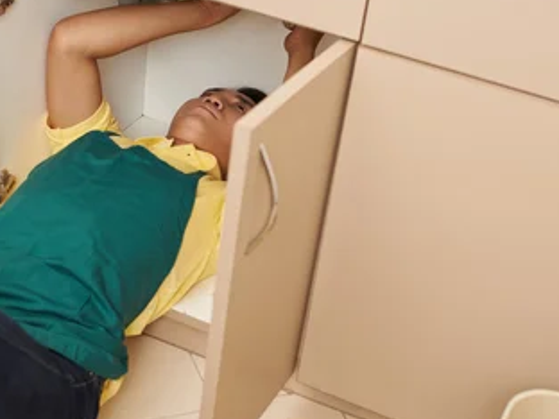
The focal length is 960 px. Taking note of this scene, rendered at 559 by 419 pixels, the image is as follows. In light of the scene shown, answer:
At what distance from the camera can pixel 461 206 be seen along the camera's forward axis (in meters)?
1.30

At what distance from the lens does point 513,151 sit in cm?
123

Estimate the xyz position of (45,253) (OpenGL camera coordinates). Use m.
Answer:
(-0.32, -0.06, -1.32)

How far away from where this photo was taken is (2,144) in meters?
1.66

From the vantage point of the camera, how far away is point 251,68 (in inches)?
78.1

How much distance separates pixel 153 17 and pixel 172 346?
58 centimetres

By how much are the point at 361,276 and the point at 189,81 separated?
2.62 ft

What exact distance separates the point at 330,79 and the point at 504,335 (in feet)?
1.54

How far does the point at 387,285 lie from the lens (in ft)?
4.62

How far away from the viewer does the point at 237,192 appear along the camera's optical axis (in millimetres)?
1011

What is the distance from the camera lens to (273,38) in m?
1.93

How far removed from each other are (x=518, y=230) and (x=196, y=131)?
0.61m

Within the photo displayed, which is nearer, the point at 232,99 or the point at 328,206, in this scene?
the point at 328,206

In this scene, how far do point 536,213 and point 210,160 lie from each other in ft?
1.91

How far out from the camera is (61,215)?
1.36 metres

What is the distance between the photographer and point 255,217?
1083mm

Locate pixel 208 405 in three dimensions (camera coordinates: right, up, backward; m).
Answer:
(-0.09, -0.24, -1.19)

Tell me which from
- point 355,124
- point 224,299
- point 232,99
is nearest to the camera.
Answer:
point 224,299

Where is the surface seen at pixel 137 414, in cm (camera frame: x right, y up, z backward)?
(-23, -34, -157)

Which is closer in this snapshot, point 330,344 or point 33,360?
point 33,360

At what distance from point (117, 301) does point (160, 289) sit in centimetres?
17

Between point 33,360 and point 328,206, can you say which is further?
point 328,206

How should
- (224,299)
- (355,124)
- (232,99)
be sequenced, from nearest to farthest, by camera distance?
(224,299) < (355,124) < (232,99)
